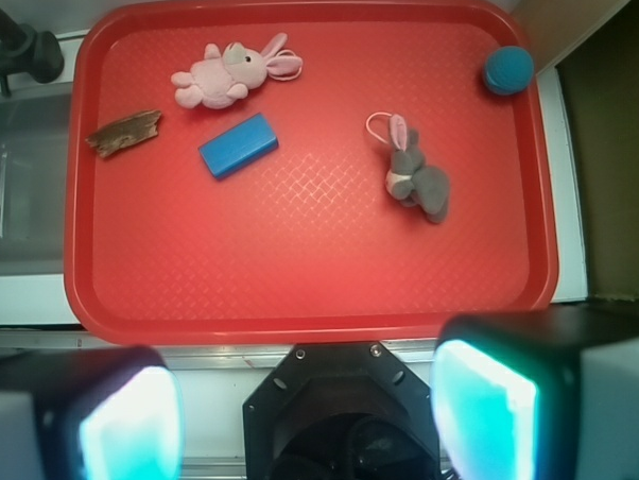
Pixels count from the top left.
distance from camera to pixel (187, 235): 309 millimetres
distance camera to the blue rectangular block: 308 millimetres
pixel (232, 266) distance from lens: 308 millimetres
